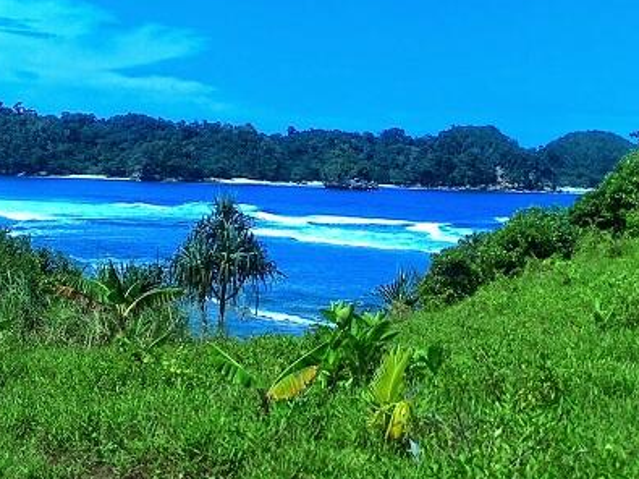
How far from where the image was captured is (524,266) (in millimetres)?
20236

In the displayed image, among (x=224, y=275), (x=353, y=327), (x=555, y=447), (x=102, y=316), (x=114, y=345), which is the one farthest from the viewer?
(x=224, y=275)

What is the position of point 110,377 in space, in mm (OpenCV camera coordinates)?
(-1939, 1284, 9295)

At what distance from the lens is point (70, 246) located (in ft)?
198

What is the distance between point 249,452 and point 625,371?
10.8 ft

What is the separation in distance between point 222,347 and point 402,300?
1140 centimetres

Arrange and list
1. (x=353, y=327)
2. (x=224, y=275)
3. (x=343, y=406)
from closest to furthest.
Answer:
(x=343, y=406) < (x=353, y=327) < (x=224, y=275)

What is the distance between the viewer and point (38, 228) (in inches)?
2825

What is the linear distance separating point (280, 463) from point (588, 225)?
15.8 metres

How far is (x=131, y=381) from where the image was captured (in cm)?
921

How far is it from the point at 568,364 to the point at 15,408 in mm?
4457

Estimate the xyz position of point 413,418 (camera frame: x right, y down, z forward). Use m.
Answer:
(0.62, 1.18, 6.67)

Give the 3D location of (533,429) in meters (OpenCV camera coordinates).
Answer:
(1.23, 1.10, 5.84)

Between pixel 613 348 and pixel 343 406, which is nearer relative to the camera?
pixel 343 406

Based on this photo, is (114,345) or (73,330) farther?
(73,330)

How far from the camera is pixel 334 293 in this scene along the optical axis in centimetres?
4637

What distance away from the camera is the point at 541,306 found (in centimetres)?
1230

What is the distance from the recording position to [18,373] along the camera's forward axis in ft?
32.7

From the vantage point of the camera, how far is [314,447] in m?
6.48

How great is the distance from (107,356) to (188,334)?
26.9ft

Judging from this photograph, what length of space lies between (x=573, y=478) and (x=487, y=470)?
54 cm

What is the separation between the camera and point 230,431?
6.85m
